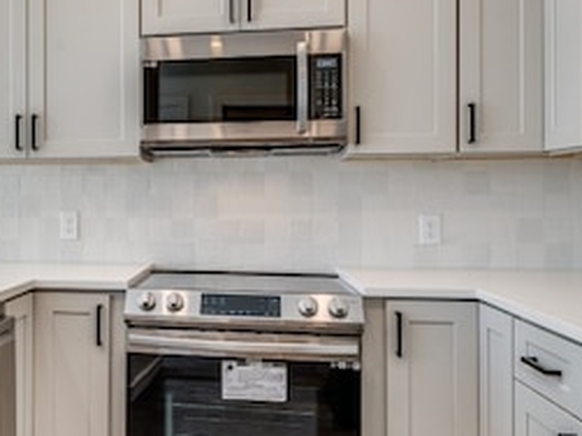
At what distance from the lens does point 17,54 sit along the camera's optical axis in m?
2.31

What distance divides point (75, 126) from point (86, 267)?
0.55 m

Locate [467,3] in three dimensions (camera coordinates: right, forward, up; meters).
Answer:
(0.57, 2.45, 0.74)

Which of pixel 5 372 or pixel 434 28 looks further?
pixel 434 28

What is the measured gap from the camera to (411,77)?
2.45 meters

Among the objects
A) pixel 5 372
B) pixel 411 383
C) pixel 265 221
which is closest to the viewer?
pixel 5 372

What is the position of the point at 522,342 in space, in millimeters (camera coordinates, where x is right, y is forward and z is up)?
(573, 1954, -323)

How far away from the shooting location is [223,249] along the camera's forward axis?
2.69 meters

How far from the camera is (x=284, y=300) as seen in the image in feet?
7.17

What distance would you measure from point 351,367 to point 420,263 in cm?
72

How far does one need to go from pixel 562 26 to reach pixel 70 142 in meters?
1.68

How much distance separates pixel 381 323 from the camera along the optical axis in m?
2.25

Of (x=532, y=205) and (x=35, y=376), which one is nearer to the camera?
(x=35, y=376)

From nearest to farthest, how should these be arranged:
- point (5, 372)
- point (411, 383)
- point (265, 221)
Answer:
point (5, 372)
point (411, 383)
point (265, 221)

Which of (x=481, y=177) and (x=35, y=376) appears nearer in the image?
(x=35, y=376)

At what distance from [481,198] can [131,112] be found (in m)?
1.38

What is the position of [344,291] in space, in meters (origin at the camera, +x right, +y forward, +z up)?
(0.15, 2.34, -0.24)

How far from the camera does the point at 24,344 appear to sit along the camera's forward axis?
6.78 ft

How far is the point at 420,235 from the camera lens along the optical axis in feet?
9.02

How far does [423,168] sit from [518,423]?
1.06 meters

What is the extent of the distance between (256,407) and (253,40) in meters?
1.24

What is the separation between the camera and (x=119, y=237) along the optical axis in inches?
104

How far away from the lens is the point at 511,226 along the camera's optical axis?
2.78 metres
